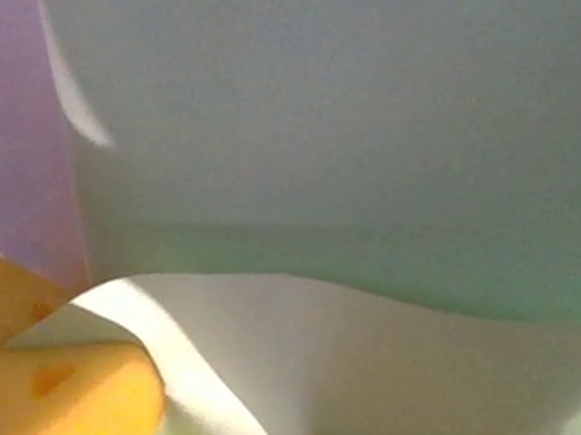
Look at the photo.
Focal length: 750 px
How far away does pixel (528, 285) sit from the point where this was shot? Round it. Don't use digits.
Three inches.
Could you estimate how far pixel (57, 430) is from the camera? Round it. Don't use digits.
Four inches.
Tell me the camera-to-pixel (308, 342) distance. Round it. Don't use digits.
Three inches.
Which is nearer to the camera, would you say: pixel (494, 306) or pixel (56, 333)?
Pixel (494, 306).
